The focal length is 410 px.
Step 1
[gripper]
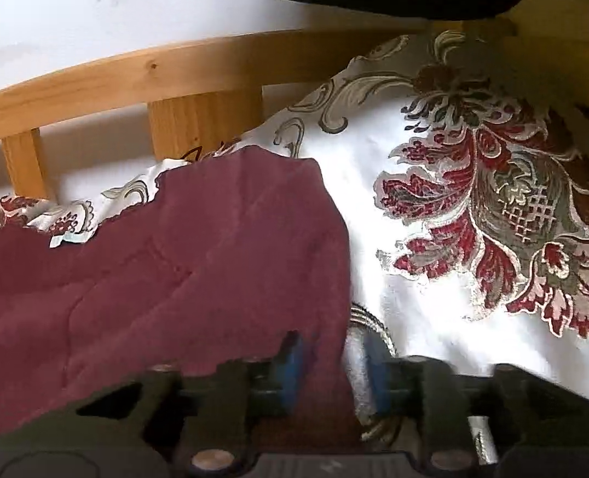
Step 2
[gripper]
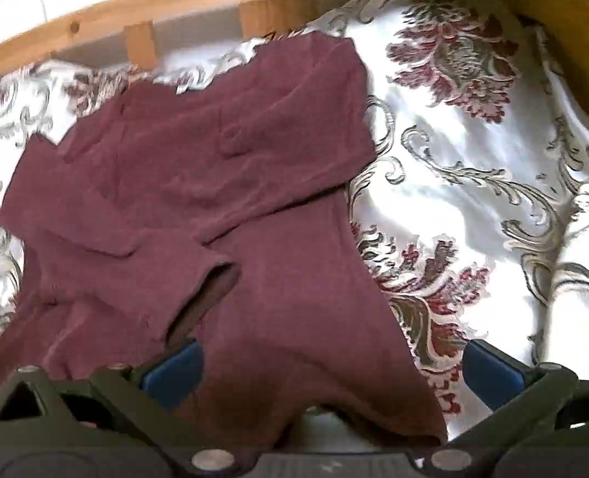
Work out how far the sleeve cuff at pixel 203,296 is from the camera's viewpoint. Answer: about 30.4 cm
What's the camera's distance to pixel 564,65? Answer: about 35.3 cm
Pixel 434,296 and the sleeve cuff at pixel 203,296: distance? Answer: about 16.9 cm
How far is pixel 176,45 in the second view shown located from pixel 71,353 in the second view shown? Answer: about 51.0 cm
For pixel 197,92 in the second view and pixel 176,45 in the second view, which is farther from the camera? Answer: pixel 176,45 in the second view
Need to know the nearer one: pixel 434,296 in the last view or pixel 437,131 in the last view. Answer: pixel 434,296 in the last view
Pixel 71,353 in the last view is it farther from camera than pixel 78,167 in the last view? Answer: no
